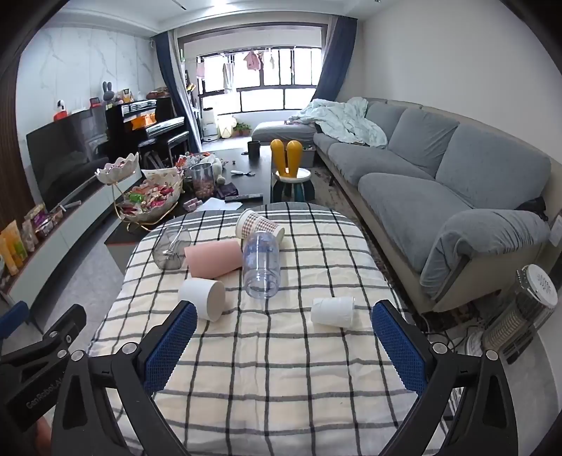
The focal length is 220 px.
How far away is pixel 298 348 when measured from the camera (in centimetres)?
29.7

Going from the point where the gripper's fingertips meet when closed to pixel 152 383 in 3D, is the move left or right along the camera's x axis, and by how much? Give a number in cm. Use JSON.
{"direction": "left", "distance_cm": 5.1}

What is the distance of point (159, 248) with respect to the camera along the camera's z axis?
40.4cm

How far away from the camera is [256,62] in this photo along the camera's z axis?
2.812m

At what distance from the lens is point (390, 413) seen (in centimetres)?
19.7

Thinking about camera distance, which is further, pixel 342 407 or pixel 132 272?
pixel 132 272

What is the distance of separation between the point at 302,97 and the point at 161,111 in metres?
2.917

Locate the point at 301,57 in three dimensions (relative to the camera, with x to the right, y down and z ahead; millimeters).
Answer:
(357, -3826, 3272)

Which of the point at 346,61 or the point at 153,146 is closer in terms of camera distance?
the point at 153,146

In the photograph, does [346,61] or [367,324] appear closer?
[367,324]

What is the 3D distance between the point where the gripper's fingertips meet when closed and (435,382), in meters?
0.097

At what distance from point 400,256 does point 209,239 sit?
735mm

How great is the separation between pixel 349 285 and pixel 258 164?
1073 millimetres

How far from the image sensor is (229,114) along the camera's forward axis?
4048mm

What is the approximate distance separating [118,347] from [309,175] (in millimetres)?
1488

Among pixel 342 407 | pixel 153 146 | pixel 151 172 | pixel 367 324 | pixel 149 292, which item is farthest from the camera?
pixel 153 146

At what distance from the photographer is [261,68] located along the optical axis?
128.96 inches

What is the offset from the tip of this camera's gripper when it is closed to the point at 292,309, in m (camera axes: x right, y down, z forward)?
(0.013, 0.080, 0.228)

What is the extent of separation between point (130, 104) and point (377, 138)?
108.77 inches

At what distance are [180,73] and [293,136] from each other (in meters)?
2.221

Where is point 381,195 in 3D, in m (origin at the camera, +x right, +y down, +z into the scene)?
(0.459, -0.213, 0.927)

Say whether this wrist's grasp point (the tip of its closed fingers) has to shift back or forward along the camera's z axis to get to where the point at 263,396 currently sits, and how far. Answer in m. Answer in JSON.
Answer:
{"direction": "forward", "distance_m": 0.108}

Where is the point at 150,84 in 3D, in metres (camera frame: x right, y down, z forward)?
(-2.136, -2.515, 2.278)

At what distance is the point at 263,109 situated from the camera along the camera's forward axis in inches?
159.70

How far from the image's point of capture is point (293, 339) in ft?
1.022

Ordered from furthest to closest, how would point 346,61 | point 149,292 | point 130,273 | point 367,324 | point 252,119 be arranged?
point 252,119, point 346,61, point 130,273, point 149,292, point 367,324

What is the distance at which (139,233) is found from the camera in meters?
0.707
